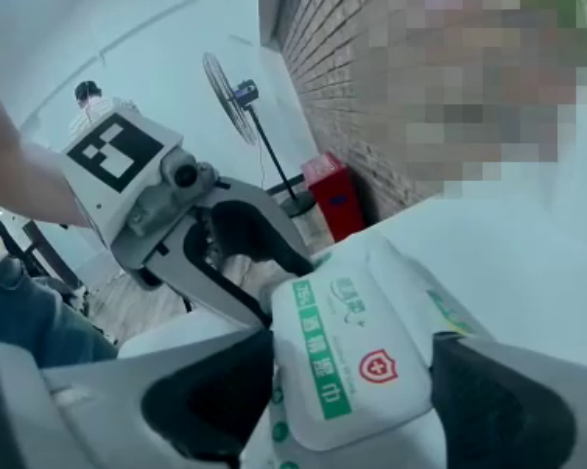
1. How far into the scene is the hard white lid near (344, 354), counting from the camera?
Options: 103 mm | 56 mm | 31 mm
103 mm
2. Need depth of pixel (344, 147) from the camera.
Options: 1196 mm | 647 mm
1196 mm
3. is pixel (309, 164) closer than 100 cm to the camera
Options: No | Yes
No
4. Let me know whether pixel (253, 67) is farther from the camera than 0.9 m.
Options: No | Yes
Yes
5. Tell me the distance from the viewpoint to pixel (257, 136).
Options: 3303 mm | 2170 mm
2170 mm
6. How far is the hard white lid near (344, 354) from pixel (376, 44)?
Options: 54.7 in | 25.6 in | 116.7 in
25.6 in
